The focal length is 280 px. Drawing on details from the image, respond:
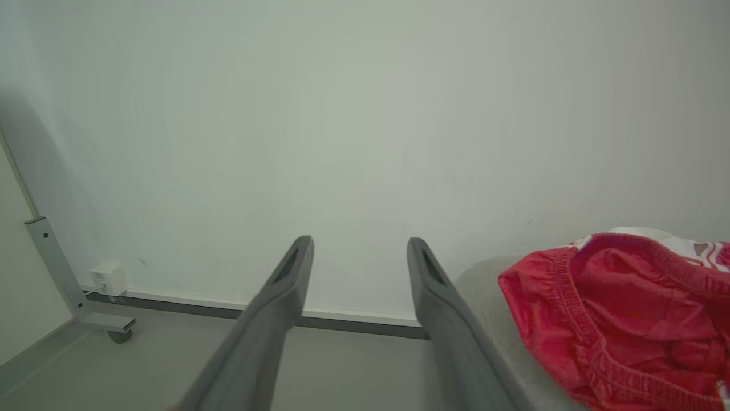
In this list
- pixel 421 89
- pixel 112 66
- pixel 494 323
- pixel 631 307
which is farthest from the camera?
pixel 112 66

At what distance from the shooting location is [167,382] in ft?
2.20

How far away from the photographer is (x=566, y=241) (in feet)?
1.92

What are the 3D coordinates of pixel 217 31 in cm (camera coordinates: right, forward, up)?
(-29.4, 55.5, 39.9)

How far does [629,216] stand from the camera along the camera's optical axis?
53.8cm

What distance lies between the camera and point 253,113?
0.61 metres

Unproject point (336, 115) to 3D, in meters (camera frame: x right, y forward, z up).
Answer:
(-0.054, 0.576, 0.231)

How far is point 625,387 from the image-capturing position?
19.6 cm

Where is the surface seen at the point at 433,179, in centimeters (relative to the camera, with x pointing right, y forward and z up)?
(15.0, 58.9, 10.1)

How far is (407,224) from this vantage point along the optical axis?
641mm

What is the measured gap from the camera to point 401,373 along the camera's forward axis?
67.1 centimetres

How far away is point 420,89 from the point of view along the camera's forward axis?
52.8 centimetres

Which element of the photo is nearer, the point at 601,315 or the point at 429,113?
the point at 601,315

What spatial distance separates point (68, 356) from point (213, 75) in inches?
34.60

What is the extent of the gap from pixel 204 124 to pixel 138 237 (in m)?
0.44

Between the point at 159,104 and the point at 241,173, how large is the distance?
0.24 metres

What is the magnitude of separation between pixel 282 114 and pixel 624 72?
640 mm

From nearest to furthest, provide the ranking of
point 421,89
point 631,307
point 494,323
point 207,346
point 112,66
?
point 631,307 < point 494,323 < point 421,89 < point 112,66 < point 207,346

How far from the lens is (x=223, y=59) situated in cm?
57.4

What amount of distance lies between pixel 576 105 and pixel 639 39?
0.13m

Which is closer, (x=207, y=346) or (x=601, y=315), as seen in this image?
(x=601, y=315)

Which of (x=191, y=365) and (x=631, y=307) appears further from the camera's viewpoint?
(x=191, y=365)

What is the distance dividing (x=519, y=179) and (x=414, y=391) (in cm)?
51.3
